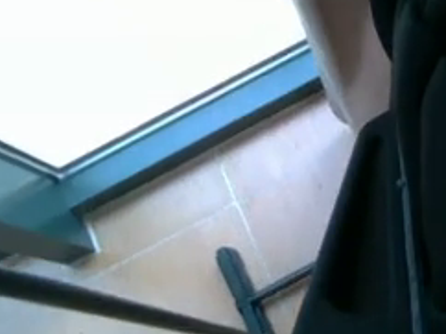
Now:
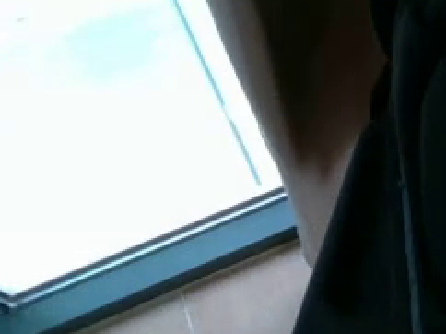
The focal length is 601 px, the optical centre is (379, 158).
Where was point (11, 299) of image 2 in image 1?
[59, 171]
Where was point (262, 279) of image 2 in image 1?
[290, 134]
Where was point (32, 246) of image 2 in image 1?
[69, 115]
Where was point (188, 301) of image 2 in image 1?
[223, 159]
